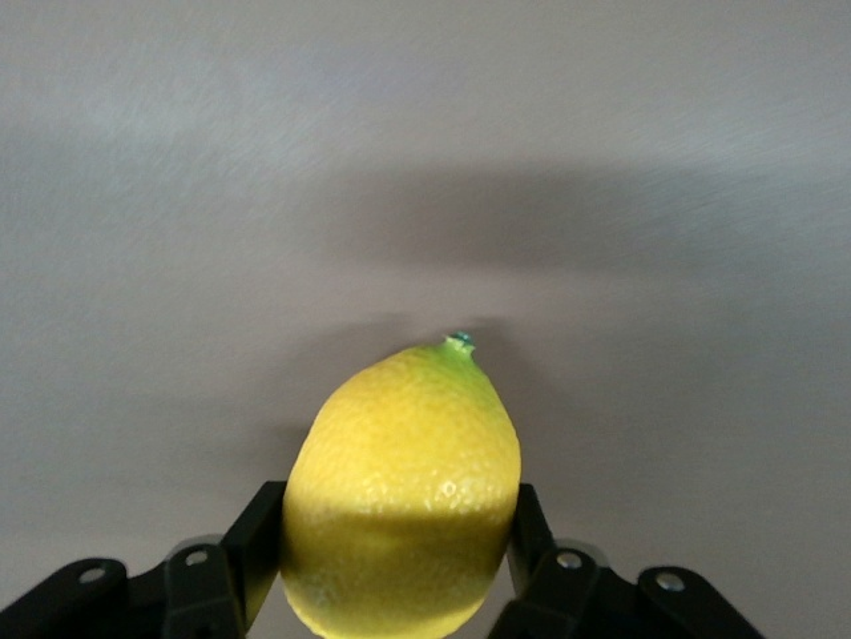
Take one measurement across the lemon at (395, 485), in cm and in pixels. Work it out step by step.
Real size: about 6.2 cm
Opposite edges: (287, 485), (517, 485)
Size in the image = 517 - 287 = 230 px
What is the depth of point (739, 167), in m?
0.160
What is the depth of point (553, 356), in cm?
17.6
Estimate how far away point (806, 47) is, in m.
0.151
